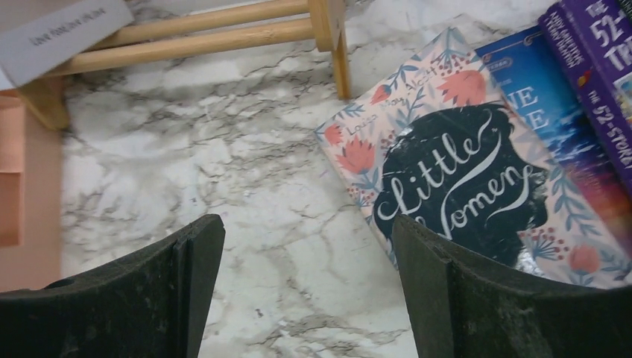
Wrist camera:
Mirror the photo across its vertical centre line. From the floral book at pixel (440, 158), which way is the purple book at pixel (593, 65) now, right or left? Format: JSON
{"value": "left"}

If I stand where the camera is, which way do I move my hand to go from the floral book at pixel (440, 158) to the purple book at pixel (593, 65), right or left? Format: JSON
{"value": "right"}

